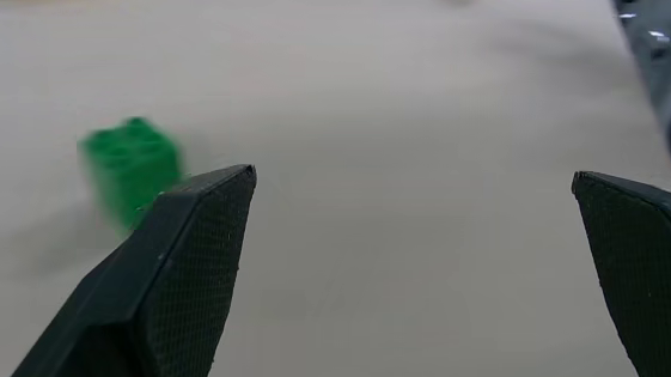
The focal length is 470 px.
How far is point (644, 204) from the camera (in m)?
0.08
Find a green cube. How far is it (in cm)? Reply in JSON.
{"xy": [132, 159], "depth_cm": 20.1}
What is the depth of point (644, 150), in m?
0.32
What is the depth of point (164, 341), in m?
0.06
